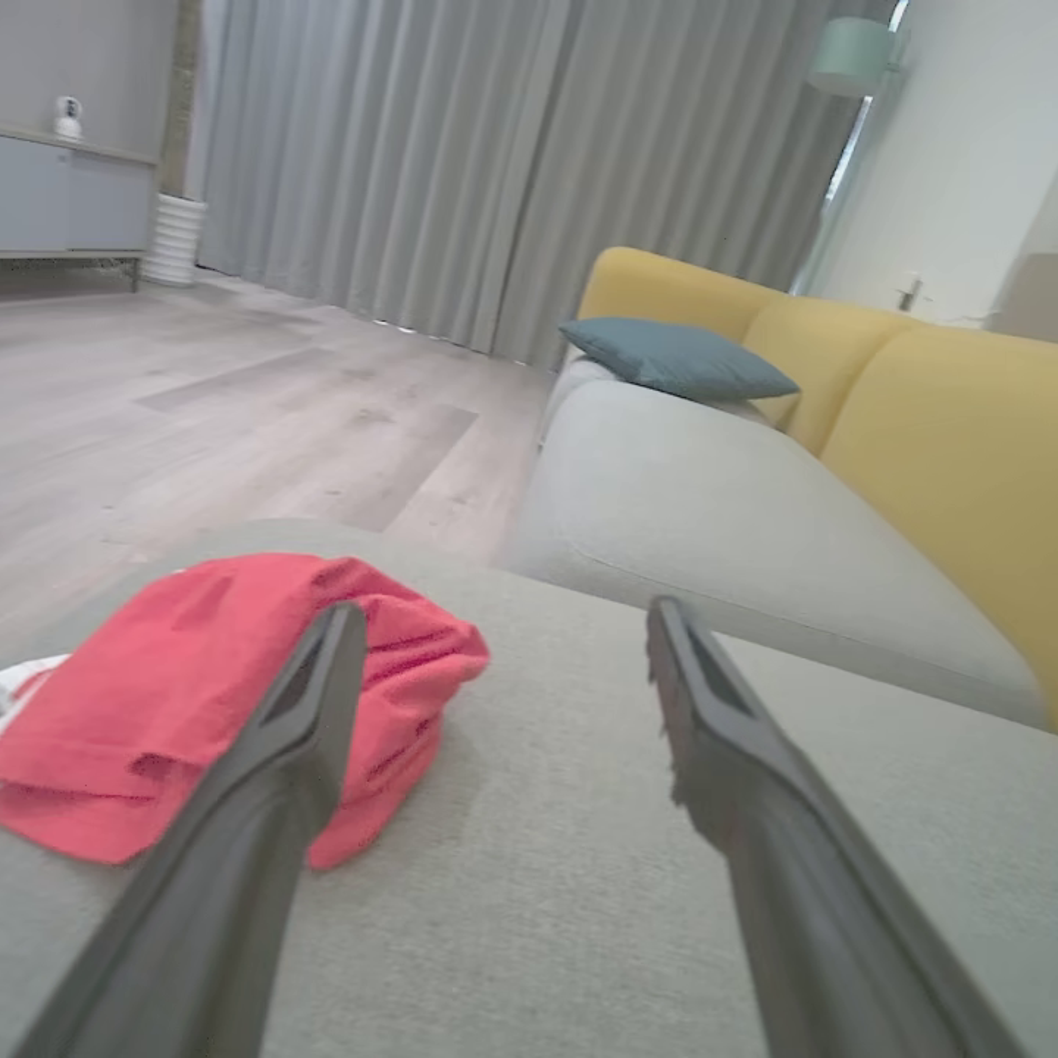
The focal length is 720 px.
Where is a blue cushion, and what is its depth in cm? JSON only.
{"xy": [676, 357], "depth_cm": 173.8}
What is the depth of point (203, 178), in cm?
356.9
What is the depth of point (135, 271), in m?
2.856
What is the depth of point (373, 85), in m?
3.366
